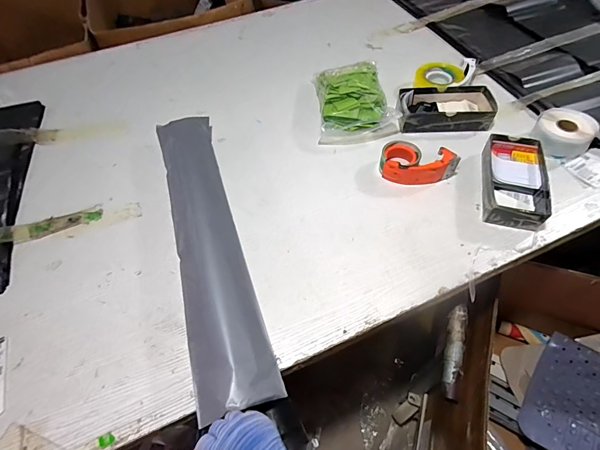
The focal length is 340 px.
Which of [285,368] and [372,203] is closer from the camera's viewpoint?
[285,368]

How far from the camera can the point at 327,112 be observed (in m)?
0.82

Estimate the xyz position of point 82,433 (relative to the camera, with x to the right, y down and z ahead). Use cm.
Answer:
(-32.1, 30.8, 49.5)

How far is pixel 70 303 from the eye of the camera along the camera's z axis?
61.1cm

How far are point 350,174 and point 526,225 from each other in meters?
0.36

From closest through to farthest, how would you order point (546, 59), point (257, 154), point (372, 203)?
point (372, 203)
point (257, 154)
point (546, 59)

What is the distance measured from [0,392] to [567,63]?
1449 mm

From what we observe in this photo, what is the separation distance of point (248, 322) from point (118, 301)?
10.62 inches

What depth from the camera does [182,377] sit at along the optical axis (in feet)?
1.76

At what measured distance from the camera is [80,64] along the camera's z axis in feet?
3.40

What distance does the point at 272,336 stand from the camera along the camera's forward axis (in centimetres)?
56.7

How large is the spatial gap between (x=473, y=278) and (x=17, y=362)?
79.5 centimetres

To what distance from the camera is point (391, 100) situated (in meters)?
0.94

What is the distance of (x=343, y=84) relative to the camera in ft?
2.75

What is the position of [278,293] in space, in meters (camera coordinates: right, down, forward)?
(-0.040, 0.126, 0.613)

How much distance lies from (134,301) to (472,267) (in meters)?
0.63

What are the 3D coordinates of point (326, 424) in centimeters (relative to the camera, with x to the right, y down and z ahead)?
(9.5, 71.7, 120.4)

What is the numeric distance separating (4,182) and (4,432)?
1.791 feet

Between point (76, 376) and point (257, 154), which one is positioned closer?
point (76, 376)

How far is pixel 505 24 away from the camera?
1.05 meters

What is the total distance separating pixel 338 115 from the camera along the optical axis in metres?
0.80

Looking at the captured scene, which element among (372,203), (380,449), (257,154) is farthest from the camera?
(380,449)
